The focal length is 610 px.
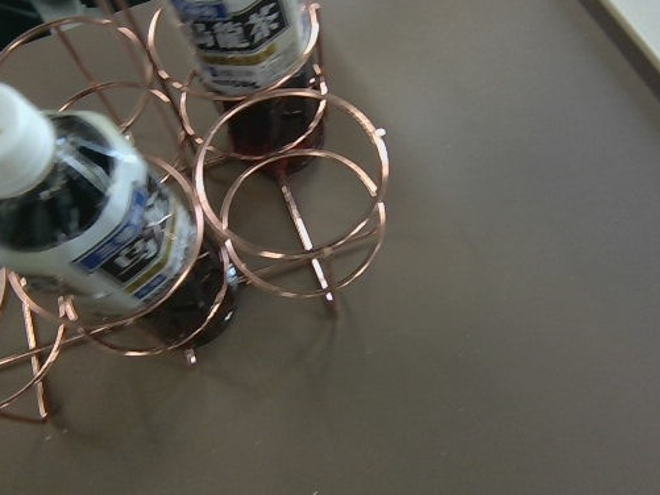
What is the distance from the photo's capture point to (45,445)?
0.345 m

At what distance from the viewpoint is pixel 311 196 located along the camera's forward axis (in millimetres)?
396

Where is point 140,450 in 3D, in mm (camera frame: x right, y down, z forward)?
(-106, 113, 343)

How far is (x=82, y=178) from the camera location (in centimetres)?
19.4

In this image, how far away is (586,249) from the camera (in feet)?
1.235

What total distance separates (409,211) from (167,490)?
0.214 metres

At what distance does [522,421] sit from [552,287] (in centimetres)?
8.1

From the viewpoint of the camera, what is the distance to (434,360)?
0.356m

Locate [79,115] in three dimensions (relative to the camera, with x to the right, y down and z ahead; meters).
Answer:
(-0.085, -0.045, 0.205)

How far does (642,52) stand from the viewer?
1.401ft

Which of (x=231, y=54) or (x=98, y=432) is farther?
(x=98, y=432)

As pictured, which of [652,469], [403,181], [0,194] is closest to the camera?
[0,194]

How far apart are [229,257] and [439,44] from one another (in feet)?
0.745

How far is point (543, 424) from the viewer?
0.341m

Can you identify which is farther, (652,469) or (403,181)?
(403,181)

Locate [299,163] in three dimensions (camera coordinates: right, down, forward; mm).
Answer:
(-20, -55, 397)

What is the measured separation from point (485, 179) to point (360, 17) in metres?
0.157

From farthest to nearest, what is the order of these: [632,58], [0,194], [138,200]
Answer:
[632,58]
[138,200]
[0,194]

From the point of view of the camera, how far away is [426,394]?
0.349 metres

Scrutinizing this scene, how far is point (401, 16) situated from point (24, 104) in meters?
0.330

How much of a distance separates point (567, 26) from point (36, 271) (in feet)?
1.291

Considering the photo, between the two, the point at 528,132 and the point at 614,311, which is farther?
the point at 528,132

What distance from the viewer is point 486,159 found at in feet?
1.316
